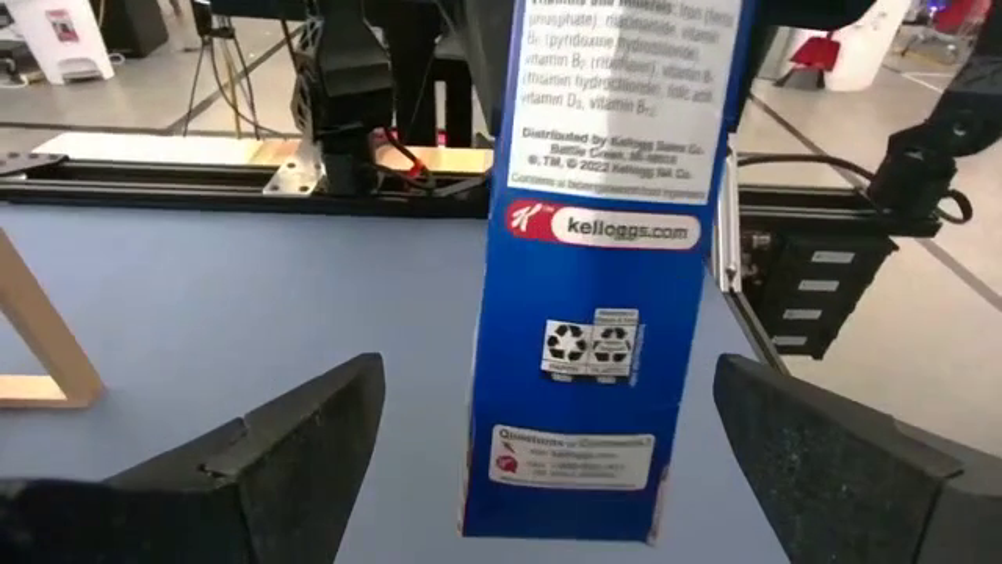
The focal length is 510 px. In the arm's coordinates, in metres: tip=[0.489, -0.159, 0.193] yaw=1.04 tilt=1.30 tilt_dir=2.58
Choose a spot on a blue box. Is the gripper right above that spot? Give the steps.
Blue box: pixel (620, 80)
Going straight down, the gripper lands at: (552, 375)
Error right in the picture ≈ 0.005 m
Error up in the picture ≈ 0.011 m
Picture right, in the arm's axes = (cos(yaw), sin(yaw)) = (cos(1.04), sin(1.04)) = (0.506, 0.862)
Picture up, in the arm's axes = (-sin(yaw), cos(yaw)) = (-0.862, 0.506)
Move = error right × picture right + error up × picture up = 0.005 × (0.506, 0.862) + 0.011 × (-0.862, 0.506) = (-0.007, 0.010) m
Goal = tip + move = (0.489, -0.159) + (-0.007, 0.010) = (0.482, -0.149) m
Distance to move = √((-0.007)² + 0.010²) = 0.012 m
Lined up (within 0.02 m)? 0.012 < 0.02, so yes
